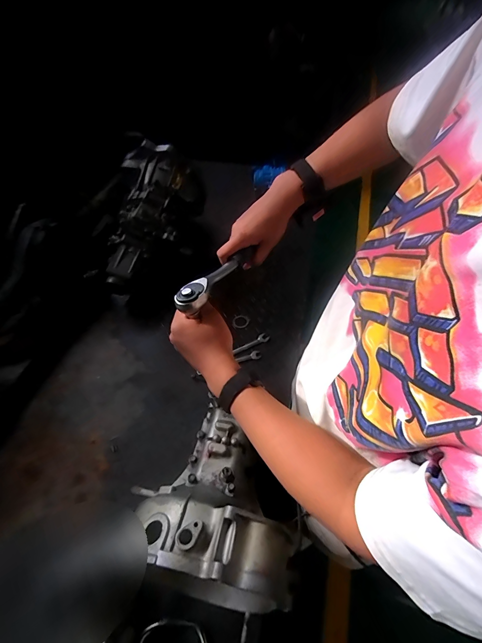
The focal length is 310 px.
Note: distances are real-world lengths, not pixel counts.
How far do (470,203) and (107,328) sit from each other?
96.8 centimetres

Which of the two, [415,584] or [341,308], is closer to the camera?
[415,584]

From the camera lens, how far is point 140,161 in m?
1.076

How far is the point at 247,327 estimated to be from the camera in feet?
3.300

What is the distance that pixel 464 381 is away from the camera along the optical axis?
0.624 feet

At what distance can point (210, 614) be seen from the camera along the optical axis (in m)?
0.546

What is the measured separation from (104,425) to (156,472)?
192 millimetres

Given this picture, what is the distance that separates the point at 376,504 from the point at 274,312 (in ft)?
2.578

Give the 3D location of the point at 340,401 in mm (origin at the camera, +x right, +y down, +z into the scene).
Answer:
(115, 92, 358)

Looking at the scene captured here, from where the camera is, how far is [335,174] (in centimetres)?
48.7

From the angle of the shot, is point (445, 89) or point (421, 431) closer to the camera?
point (421, 431)

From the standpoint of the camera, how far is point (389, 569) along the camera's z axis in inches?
10.27

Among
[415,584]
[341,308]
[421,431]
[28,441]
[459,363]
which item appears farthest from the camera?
[28,441]

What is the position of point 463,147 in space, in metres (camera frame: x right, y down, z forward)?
(0.170, -0.133, 0.238)

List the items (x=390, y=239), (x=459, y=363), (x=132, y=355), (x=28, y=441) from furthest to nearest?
(x=132, y=355) → (x=28, y=441) → (x=390, y=239) → (x=459, y=363)

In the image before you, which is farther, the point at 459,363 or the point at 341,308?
the point at 341,308

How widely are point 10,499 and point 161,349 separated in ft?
1.540

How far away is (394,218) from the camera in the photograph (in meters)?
0.317

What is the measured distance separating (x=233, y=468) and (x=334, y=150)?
1.829 ft

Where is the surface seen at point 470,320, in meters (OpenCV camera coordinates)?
(0.143, -0.001, 0.193)

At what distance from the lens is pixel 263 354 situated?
920mm

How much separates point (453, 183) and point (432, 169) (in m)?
0.038

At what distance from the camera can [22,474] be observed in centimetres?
69.8
